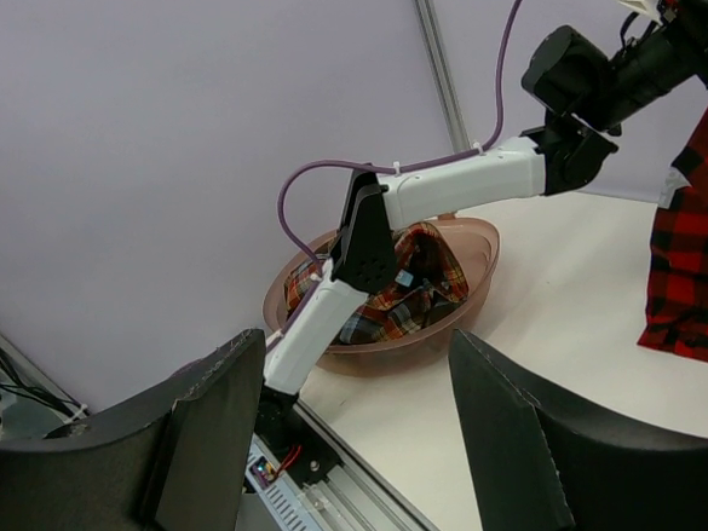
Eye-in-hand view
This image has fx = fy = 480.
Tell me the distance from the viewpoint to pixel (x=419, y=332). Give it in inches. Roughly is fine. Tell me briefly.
Relative to the camera, pixel (x=419, y=332) sits at a depth of 27 inches.

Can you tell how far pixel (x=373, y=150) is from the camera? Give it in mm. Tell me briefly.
The estimated depth of pixel (x=373, y=150) from the camera is 1073 millimeters.

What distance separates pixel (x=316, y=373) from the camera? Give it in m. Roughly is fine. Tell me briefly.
Looking through the camera, pixel (x=316, y=373) is about 0.86 meters away.

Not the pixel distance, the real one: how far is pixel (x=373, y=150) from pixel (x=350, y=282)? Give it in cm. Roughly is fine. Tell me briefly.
Between pixel (x=373, y=150) and pixel (x=350, y=282), the distance is 59 centimeters.

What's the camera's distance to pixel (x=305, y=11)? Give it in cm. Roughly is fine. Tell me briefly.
Pixel (x=305, y=11) appears at a camera distance of 89 centimeters.

